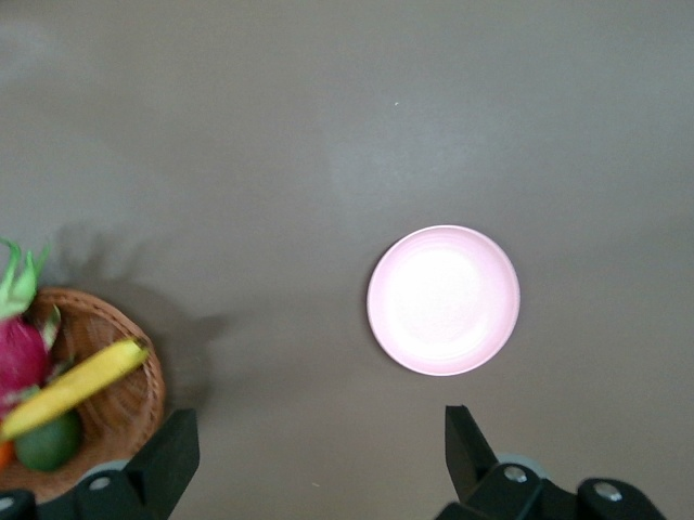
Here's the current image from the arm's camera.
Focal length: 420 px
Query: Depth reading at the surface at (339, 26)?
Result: About 0.529 m from the camera.
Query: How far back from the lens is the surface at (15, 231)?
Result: Looks like 0.527 m.
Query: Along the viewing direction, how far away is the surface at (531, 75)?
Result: Estimated at 0.547 m.
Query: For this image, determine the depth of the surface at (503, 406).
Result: 0.579 m, roughly.
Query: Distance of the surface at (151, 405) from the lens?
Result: The surface at (151, 405) sits about 0.488 m away.
